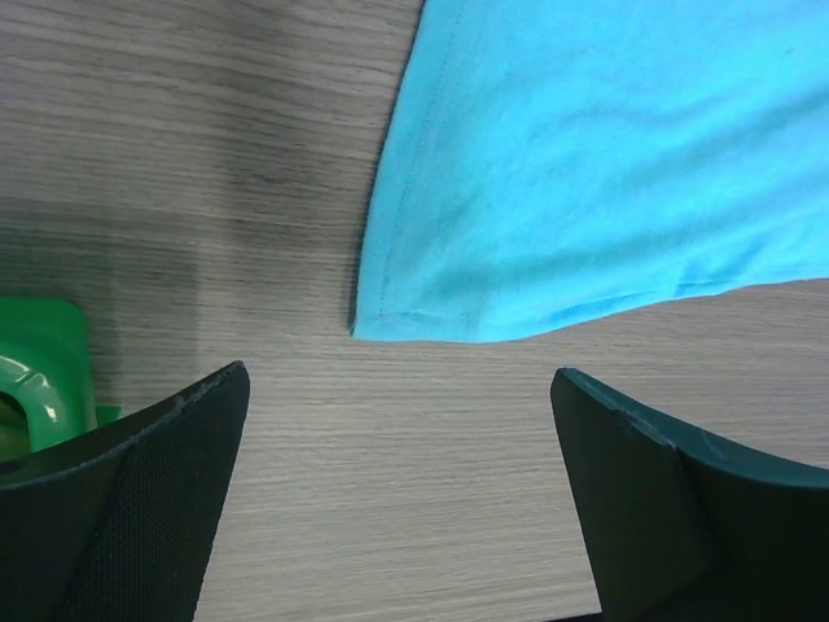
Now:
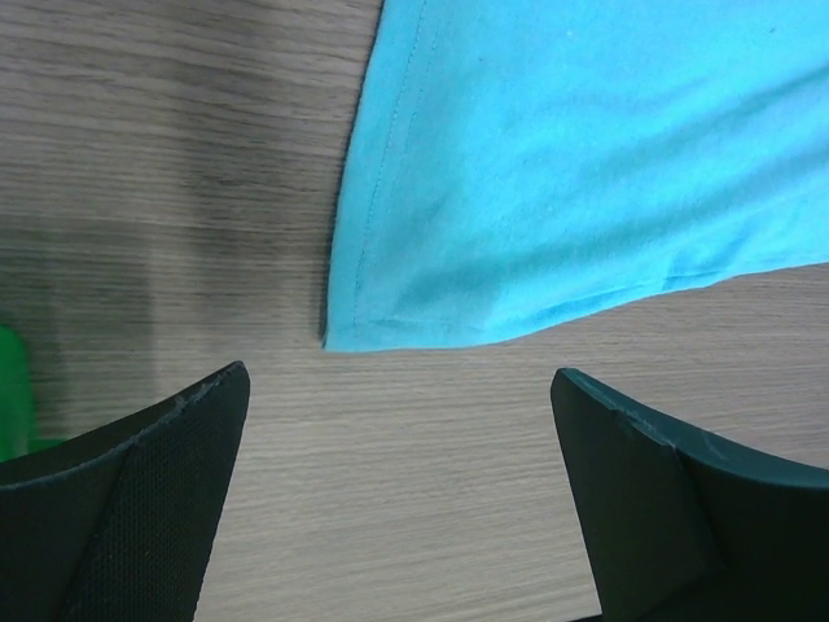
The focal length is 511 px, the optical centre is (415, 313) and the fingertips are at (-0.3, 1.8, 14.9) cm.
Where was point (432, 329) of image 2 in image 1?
[452, 323]
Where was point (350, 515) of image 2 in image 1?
[367, 496]
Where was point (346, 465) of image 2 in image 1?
[366, 448]
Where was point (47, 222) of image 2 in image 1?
[112, 210]
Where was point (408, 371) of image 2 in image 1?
[427, 362]
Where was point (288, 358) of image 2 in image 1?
[317, 344]
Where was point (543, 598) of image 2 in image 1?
[548, 590]
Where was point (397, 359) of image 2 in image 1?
[417, 350]
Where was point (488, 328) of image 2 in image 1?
[505, 325]
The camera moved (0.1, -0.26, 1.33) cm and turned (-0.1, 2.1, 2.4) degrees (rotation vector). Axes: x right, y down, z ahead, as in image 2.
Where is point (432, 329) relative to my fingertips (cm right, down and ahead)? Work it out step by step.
Match in image 1: (452, 323)
Lens distortion: small
With the camera's turn undone = (452, 323) rotated by (0.1, -2.1, -2.4) degrees = (434, 321)
Shift in y = 321 - 329 = -8 px, too small to triangulate
Depth ~ 19.4 cm
Right of the camera = (x - centre x) * depth / focal length = (432 - 415) * 19.4 / 511 = 0.6 cm
Down from the camera = (y - centre y) * depth / focal length = (329 - 313) * 19.4 / 511 = 0.6 cm
Offset = (right, down, depth) - fingertips = (0.6, 0.6, 19.4) - (-0.3, 1.8, 14.9) = (0.9, -1.2, 4.5) cm
Between the fingers? no
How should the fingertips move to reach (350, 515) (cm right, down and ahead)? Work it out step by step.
Match in image 1: (367, 496)
Lens distortion: small
With the camera's turn undone = (367, 496) rotated by (0.1, -2.1, -2.4) degrees = (356, 498)
Shift in y = 498 - 515 = -17 px
Pixels from centre = 498 - 313 = 185 px
Depth = (focal length * move down - pixels from centre * move ahead) / shift = (511 * (-0.26) - 185 * 1.33) / (-17) = (-132.86 - 246.05) / (-17) = -378.91 / (-17) = 22.3 cm
Right of the camera = (x - centre x) * depth / focal length = (350 - 415) * 22.3 / 511 = -2.8 cm
Down from the camera = (y - centre y) * depth / focal length = (515 - 313) * 22.3 / 511 = 8.8 cm
Offset = (right, down, depth) - fingertips = (-2.8, 8.8, 22.3) - (-0.3, 1.8, 14.9) = (-2.5, 7.0, 7.4) cm
Between the fingers? no
